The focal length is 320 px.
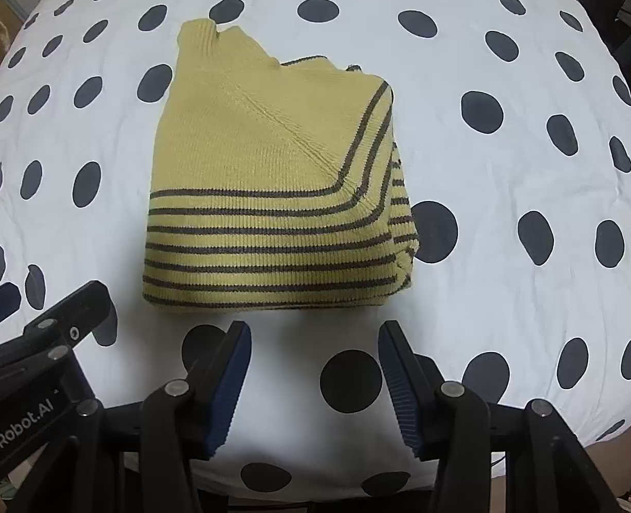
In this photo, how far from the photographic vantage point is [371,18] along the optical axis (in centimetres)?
33.2

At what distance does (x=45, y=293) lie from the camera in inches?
12.07

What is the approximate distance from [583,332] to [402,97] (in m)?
0.358

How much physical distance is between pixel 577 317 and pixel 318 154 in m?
0.353

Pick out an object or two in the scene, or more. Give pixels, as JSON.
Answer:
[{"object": "sweater", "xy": [276, 196]}]

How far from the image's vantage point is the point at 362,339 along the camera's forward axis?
29.6cm

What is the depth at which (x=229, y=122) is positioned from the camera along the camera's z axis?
279mm

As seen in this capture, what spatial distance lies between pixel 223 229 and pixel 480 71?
1.176ft

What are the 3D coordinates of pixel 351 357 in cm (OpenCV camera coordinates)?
(3.4, 9.6, 29.4)

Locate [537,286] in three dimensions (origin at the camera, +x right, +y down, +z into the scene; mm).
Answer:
(246, 34, 292)

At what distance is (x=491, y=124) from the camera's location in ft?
1.003

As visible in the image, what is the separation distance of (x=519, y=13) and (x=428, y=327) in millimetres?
538

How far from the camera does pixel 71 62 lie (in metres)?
0.340

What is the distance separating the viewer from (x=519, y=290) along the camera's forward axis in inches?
11.50

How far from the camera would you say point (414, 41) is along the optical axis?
1.061 feet
